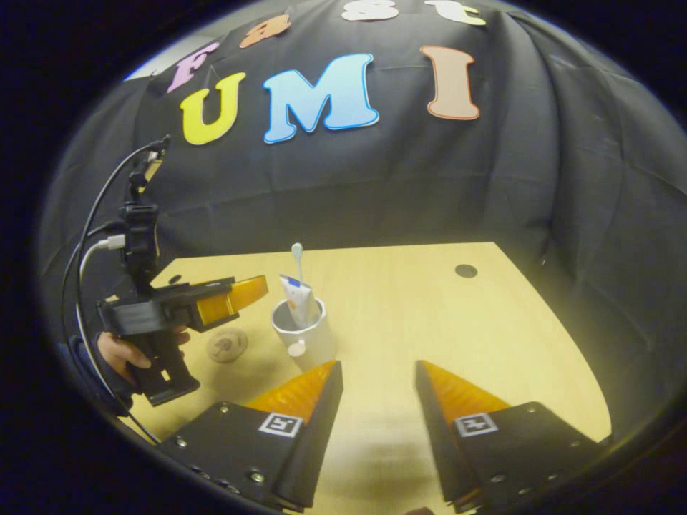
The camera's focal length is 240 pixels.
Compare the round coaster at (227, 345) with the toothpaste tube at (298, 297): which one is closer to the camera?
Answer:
toothpaste tube
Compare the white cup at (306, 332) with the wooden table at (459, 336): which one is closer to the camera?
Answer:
white cup
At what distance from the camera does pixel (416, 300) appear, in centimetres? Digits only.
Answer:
39.9
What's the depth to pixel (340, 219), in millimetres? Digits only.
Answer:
634
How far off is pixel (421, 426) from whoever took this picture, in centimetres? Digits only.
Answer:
19.0
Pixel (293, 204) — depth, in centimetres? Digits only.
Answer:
63.9
